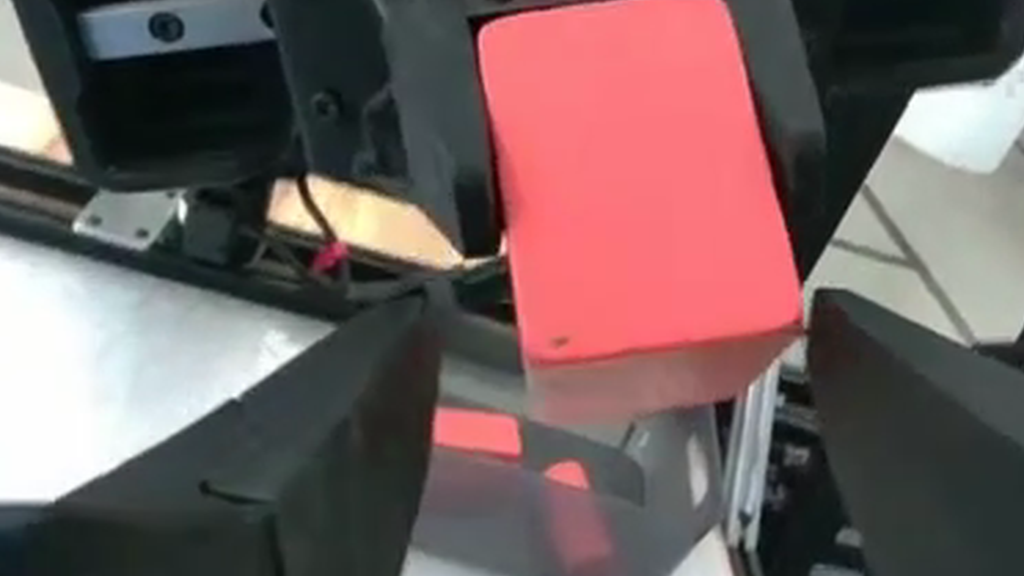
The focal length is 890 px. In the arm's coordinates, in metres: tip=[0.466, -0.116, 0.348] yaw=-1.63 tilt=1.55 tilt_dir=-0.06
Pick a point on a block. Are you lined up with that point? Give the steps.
Block: at (640, 188)
Going straight down, the gripper lands at: (629, 323)
Error right in the picture ≈ -0.009 m
Error up in the picture ≈ -0.011 m, ignoring height (the point only appears above the landing spot because of the viewpoint)
Picture right, in the arm's axes = (cos(yaw), sin(yaw)) = (cos(-1.63), sin(-1.63)) = (-0.059, -0.998)
Picture up, in the arm's axes = (-sin(yaw), cos(yaw)) = (0.998, -0.059)
Move = error right · picture right + error up · picture up = -0.009 · (-0.059, -0.998) + (-0.011) · (0.998, -0.059) = (-0.010, 0.010) m
Goal = tip + move = (0.466, -0.116) + (-0.010, 0.010) = (0.456, -0.106) m
Distance to move = √((-0.010)² + 0.010²) = 0.014 m
Lined up (within 0.02 m)? 0.014 < 0.02, so yes
